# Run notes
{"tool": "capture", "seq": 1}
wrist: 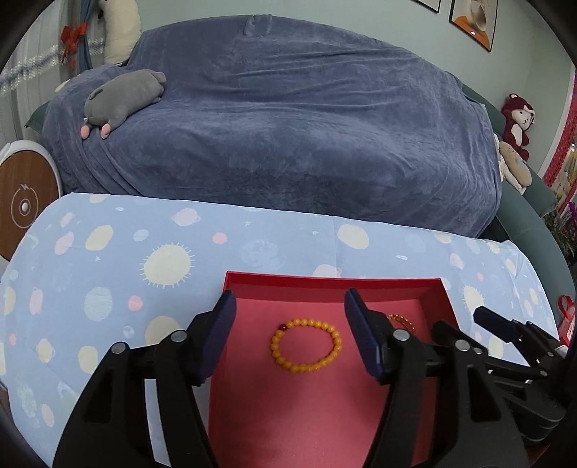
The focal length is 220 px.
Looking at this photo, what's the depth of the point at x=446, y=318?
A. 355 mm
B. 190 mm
B

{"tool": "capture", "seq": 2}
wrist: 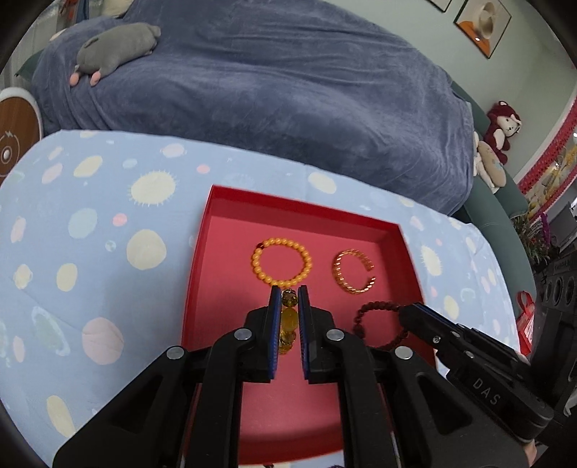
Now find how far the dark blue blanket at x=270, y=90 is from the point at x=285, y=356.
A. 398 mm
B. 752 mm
B

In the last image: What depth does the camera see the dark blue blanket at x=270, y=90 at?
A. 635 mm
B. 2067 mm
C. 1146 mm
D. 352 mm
A

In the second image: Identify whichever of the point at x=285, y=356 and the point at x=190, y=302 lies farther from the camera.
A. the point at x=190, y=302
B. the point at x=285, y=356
B

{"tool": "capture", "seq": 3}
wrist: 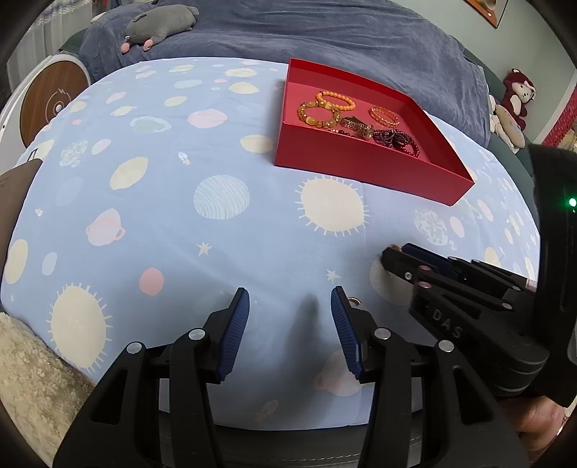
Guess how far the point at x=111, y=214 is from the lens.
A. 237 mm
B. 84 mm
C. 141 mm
C

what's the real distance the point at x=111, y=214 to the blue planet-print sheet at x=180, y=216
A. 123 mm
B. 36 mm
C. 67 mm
C

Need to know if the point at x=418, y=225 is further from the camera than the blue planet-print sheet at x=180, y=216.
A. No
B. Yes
B

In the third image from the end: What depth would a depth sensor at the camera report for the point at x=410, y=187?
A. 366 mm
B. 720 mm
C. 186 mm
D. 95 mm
B

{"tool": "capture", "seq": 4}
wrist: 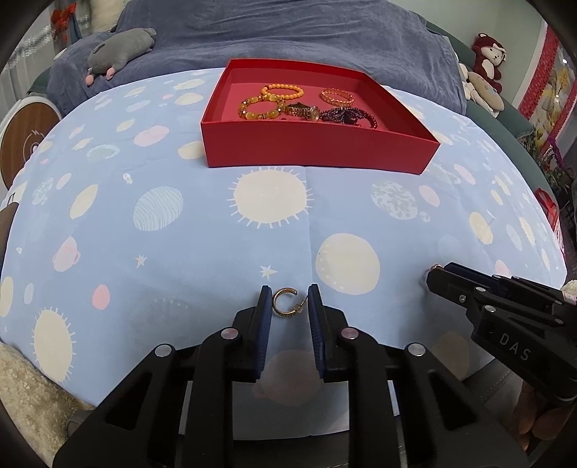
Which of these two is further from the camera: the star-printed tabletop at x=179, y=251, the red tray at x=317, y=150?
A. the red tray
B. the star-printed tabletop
A

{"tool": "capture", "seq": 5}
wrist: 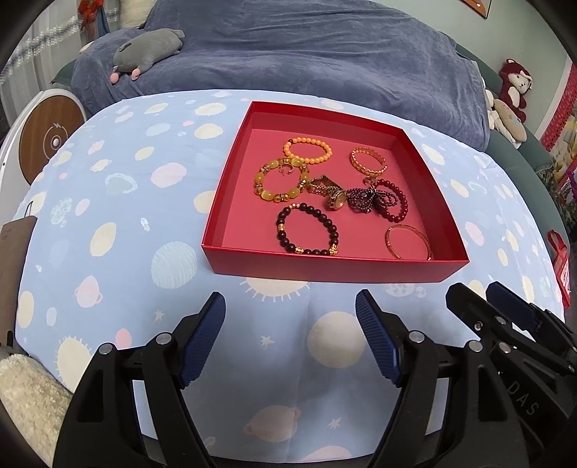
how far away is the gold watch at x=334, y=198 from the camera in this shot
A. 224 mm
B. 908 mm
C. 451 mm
A

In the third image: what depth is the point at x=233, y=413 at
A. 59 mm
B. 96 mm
B

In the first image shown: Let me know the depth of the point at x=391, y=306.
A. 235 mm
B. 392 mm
A

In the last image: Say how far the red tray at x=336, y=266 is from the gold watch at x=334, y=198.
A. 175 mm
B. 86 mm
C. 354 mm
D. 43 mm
B

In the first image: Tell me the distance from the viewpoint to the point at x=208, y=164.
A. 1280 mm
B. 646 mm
B

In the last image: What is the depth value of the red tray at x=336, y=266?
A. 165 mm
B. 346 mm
A

